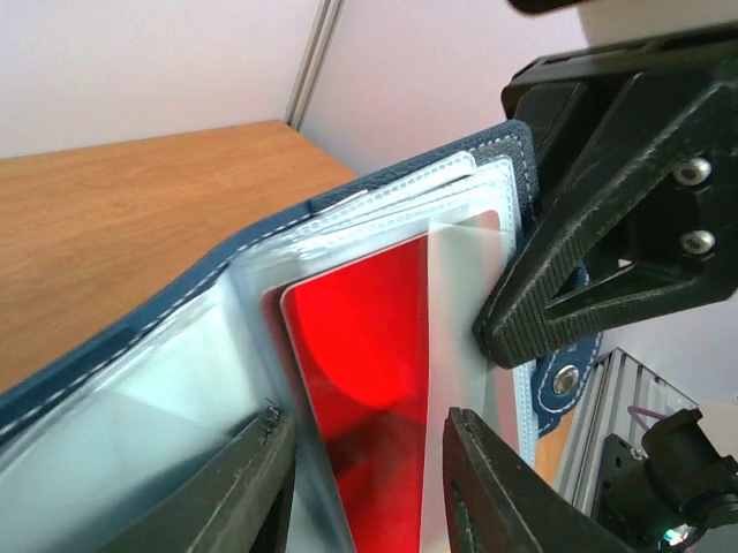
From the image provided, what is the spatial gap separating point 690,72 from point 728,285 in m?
0.06

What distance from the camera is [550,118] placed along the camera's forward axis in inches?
4.97

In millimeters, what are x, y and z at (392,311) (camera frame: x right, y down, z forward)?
(6, 8, 95)

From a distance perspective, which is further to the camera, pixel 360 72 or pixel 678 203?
pixel 360 72

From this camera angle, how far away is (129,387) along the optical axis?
2.83 inches

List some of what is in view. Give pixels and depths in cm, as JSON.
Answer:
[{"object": "red card", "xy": [358, 369], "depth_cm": 9.3}]

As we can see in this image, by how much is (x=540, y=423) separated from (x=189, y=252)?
47.6cm

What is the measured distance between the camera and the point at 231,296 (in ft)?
0.27

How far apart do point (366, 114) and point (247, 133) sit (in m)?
0.22

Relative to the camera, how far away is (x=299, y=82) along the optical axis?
2.802 ft

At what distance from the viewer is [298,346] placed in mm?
85

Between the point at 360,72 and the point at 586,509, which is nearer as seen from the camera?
the point at 586,509

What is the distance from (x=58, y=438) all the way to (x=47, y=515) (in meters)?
0.01

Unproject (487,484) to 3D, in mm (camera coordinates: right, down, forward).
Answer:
(18, 31, 65)

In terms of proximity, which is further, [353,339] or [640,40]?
[640,40]

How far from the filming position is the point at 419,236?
95 millimetres

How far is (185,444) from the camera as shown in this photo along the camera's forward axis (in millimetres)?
78

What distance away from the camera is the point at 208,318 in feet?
0.26
